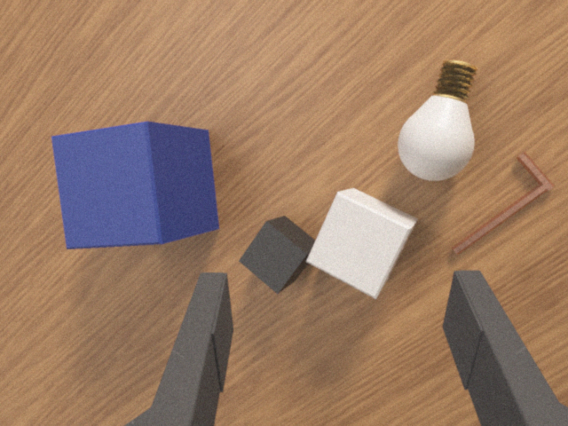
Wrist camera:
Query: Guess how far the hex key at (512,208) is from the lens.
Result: 7 in, roughly.
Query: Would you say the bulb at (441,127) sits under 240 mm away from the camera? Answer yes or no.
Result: yes
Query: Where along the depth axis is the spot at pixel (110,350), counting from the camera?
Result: That's 11 in.
